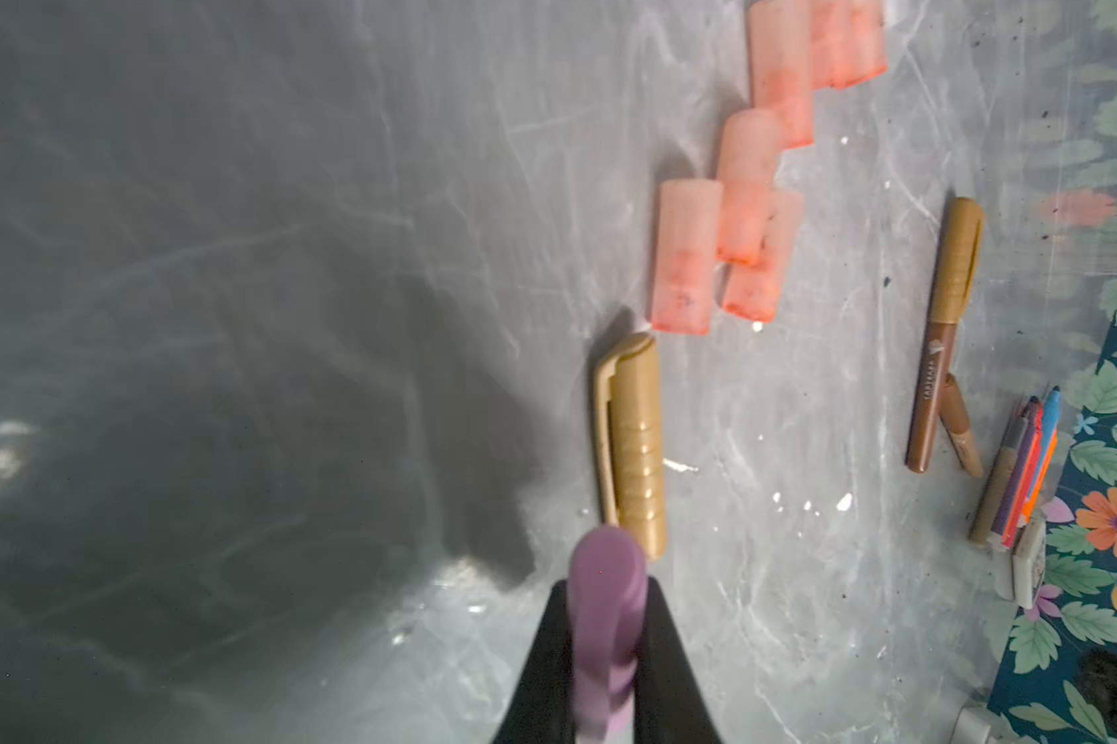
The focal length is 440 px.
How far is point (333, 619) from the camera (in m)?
0.087
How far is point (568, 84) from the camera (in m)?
0.096
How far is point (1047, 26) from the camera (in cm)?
26.7
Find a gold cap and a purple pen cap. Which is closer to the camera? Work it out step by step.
Gold cap: at (634, 443), depth: about 11.2 cm
Purple pen cap: at (611, 609), depth: about 7.0 cm
Comparison: 7.0 < 11.2
Answer: purple pen cap
